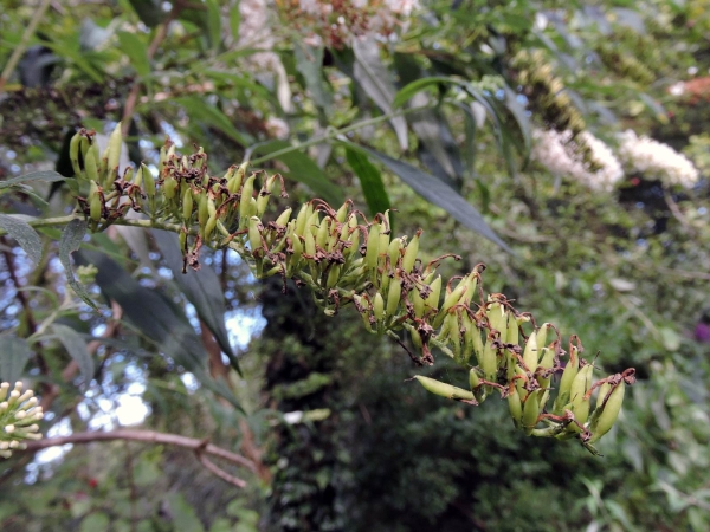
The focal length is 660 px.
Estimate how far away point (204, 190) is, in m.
0.096
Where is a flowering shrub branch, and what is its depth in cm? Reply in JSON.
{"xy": [359, 281], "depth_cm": 10.2}
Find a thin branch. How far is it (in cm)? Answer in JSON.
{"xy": [146, 439], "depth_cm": 18.6}
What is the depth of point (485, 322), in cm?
9.4
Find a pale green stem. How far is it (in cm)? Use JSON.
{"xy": [337, 134], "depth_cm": 15.6}
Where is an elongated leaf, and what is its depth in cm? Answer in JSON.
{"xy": [155, 319], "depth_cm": 12.7}
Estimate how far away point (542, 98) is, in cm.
21.8
